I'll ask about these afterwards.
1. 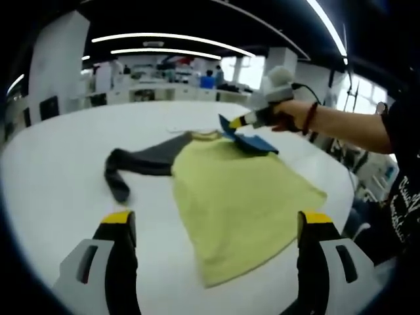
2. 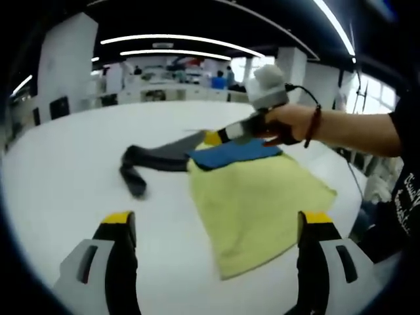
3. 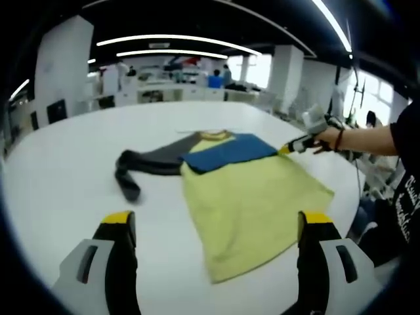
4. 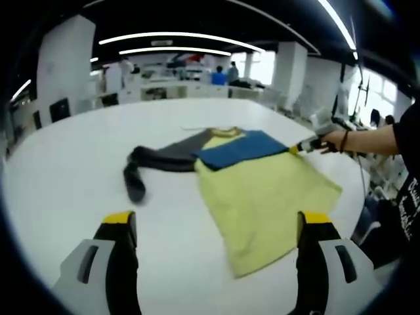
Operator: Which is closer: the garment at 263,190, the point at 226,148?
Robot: the garment at 263,190
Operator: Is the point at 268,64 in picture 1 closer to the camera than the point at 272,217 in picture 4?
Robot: no
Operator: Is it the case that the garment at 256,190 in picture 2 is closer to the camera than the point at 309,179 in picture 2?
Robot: yes
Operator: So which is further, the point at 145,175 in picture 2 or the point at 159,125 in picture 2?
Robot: the point at 159,125 in picture 2
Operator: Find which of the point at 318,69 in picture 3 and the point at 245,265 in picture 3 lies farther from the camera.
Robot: the point at 318,69 in picture 3
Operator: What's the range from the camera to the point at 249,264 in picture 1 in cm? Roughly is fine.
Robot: 15 cm
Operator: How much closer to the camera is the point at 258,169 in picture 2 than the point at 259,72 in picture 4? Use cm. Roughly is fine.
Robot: 431 cm
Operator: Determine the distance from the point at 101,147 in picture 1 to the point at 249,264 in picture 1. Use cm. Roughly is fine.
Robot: 48 cm
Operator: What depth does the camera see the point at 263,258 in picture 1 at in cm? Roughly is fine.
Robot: 16 cm
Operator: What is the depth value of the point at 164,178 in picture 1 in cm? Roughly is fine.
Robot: 28 cm
